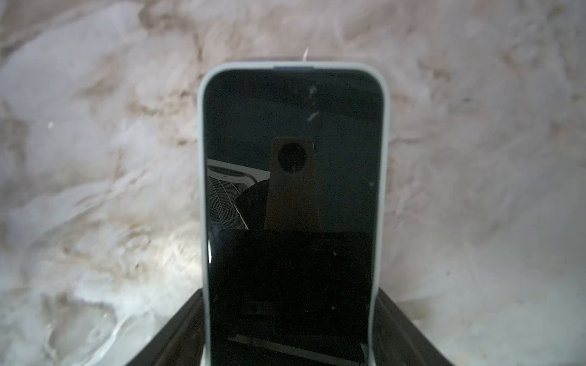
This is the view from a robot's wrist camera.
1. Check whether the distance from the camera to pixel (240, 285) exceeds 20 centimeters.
Nope
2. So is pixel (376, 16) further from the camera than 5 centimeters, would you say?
Yep
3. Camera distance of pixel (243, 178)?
9.1 centimeters
